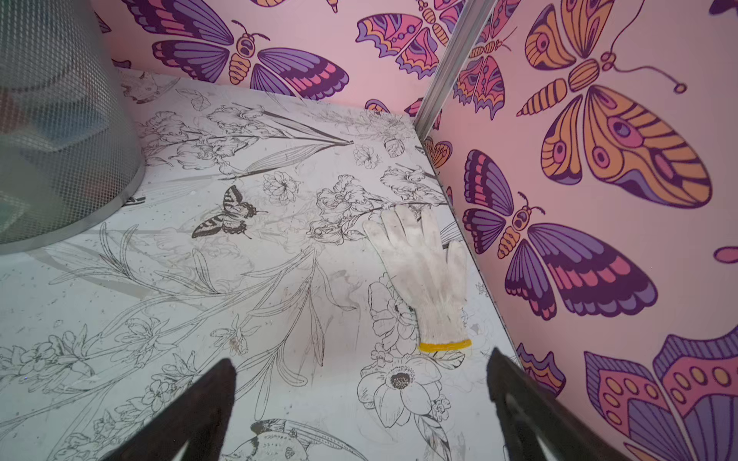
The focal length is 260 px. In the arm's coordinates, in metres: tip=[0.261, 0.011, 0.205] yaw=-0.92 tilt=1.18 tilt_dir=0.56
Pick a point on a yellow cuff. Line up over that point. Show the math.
Yellow cuff: pixel (445, 347)
Going straight down, the gripper lands at: (314, 427)
Gap right in the picture ~ 0.146 m
Gap up in the picture ~ 0.076 m
Picture right, in the arm's axes = (cos(yaw), sin(yaw)) = (cos(-0.92), sin(-0.92)) = (0.606, -0.796)
Picture up, in the arm's axes = (-sin(yaw), cos(yaw)) = (0.796, 0.606)
Move = gap right * picture right + gap up * picture up = 0.146 * (0.606, -0.796) + 0.076 * (0.796, 0.606) = (0.149, -0.070) m
New position = tip + move = (0.261, 0.011) + (0.149, -0.070) = (0.410, -0.059) m
Distance to move = sqrt(0.149**2 + (-0.070)**2) = 0.165 m
Lined up before the move (within 0.02 m)? 0.165 >= 0.02, so no
